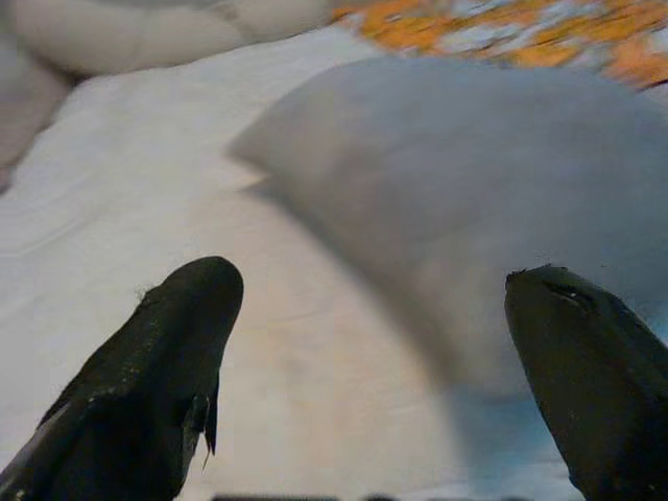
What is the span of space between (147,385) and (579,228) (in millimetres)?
214

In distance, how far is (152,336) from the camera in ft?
0.223

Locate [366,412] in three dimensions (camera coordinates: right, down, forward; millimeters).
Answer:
(20, 114, 302)

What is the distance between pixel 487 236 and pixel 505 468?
0.529 feet

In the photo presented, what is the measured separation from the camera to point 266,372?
33.4 cm

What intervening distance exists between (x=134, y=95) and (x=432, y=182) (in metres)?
0.869

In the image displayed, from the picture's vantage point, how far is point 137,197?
57.2 cm

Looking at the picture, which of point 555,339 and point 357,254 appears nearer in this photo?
point 555,339

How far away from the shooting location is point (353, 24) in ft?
3.523

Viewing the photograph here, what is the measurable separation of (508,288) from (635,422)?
44mm

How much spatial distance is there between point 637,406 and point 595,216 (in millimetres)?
182

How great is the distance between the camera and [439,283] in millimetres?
226

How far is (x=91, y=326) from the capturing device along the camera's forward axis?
15.48 inches

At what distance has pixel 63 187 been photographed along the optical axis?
631 mm

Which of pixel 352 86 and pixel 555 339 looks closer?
pixel 555 339

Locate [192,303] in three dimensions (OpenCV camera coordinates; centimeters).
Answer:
(-2.6, 1.0, 7.7)

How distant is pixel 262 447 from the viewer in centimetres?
29.4

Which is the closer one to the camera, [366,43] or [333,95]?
[333,95]

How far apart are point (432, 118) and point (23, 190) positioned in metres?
0.642

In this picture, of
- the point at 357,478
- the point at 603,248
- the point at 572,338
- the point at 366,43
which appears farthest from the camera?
the point at 366,43

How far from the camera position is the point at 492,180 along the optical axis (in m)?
0.233

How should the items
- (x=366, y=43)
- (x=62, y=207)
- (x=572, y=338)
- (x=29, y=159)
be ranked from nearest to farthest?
(x=572, y=338) → (x=62, y=207) → (x=29, y=159) → (x=366, y=43)

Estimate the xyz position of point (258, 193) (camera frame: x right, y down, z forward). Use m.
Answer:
(-0.099, -0.070, 0.536)
